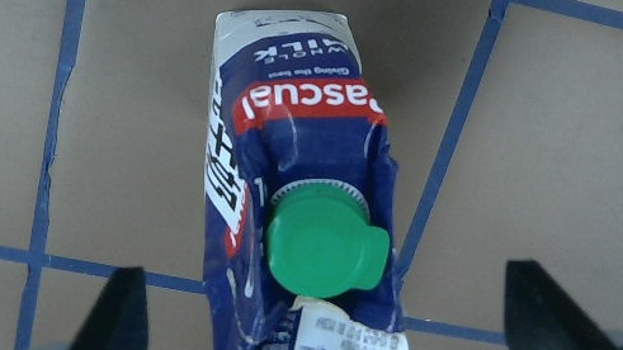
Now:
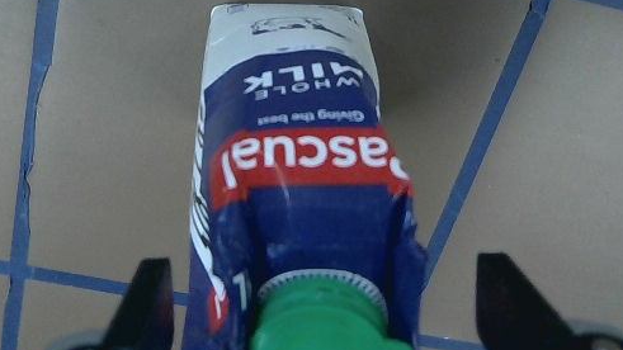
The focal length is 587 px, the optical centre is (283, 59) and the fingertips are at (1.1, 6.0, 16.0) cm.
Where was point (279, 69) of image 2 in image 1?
[282, 44]
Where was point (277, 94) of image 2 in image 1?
[281, 59]
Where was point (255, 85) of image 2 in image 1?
[263, 55]
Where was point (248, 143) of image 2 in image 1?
[262, 89]
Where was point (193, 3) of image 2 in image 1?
[201, 11]
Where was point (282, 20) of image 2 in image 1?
[280, 17]
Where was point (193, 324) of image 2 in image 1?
[212, 256]
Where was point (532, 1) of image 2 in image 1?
[491, 9]
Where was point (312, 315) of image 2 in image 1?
[314, 205]
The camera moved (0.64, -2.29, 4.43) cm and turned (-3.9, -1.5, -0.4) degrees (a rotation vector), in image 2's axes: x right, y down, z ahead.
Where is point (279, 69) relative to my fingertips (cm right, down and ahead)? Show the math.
Same point in image 1: (282, 44)
Lens distortion: small
With the camera's turn undone = (282, 44) rotated by (3.9, 1.5, 0.4) degrees = (298, 4)
Shift in y = 4 - 69 = -65 px
Pixels from centre = 4 - 59 = -55 px
Depth = (focal length × move down - pixels from centre × move ahead) / shift = (587 × (-2.29) - (-55) × 4.43) / (-65) = (-1344.23 - (-243.65)) / (-65) = -1100.58 / (-65) = 16.9 cm
Right of the camera = (x - centre x) × depth / focal length = (279 - 283) × 16.9 / 587 = -0.1 cm
Down from the camera = (y - centre y) × depth / focal length = (69 - 59) × 16.9 / 587 = 0.3 cm
From the fingertips = (right, down, depth) - fingertips = (-0.1, 0.3, 16.9) - (1.1, 6.0, 16.0) = (-1.2, -5.7, 0.9) cm
Between the fingers? no
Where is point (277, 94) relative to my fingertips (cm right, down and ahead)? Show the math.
Same point in image 1: (281, 59)
Lens distortion: small
With the camera's turn undone = (281, 59) rotated by (3.9, 1.5, 0.4) degrees = (297, 19)
Shift in y = 19 - 94 = -75 px
Pixels from centre = 19 - 59 = -40 px
Depth = (focal length × move down - pixels from centre × move ahead) / shift = (587 × (-2.29) - (-40) × 4.43) / (-75) = (-1344.23 - (-177.2)) / (-75) = -1167.03 / (-75) = 15.6 cm
Right of the camera = (x - centre x) × depth / focal length = (277 - 283) × 15.6 / 587 = -0.2 cm
Down from the camera = (y - centre y) × depth / focal length = (94 - 59) × 15.6 / 587 = 0.9 cm
From the fingertips = (right, down, depth) - fingertips = (-0.2, 0.9, 15.6) - (1.1, 6.0, 16.0) = (-1.3, -5.1, -0.4) cm
Between the fingers? no
